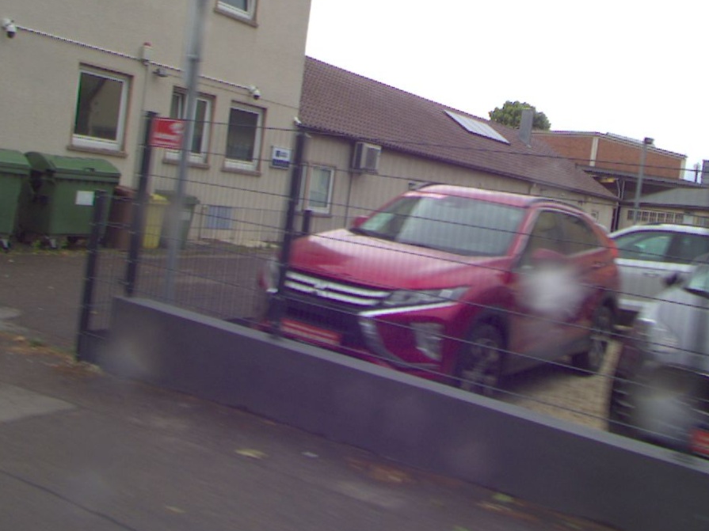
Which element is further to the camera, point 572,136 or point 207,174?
point 572,136

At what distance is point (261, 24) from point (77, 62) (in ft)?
15.1

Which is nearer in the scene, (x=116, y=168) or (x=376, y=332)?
(x=376, y=332)

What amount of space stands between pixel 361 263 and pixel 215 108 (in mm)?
11546

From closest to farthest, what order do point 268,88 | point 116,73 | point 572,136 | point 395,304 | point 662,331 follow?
1. point 662,331
2. point 395,304
3. point 116,73
4. point 268,88
5. point 572,136

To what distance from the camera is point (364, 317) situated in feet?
16.6

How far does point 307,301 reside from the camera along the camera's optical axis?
5.34m

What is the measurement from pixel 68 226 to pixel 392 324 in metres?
8.81

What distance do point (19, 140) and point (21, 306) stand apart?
18.5 feet

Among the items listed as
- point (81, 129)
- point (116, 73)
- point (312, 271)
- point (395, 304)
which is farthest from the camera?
point (81, 129)

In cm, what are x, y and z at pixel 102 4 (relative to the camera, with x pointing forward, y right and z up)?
(1361, -433, 436)

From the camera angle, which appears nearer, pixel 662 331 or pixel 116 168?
pixel 662 331

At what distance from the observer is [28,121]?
1297 cm

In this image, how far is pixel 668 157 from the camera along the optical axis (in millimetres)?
60724

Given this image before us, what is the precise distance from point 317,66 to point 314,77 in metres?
1.94

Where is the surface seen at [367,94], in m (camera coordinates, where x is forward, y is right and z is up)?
(28.97, 0.53, 6.18)

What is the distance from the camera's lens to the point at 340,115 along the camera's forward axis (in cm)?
2364

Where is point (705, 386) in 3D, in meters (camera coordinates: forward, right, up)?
(4.14, 1.90, -0.63)

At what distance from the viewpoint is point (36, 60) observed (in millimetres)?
12870

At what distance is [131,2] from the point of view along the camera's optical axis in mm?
14062

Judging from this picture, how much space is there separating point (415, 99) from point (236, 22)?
1859cm

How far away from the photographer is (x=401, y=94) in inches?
1293

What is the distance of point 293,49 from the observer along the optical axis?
58.1 feet
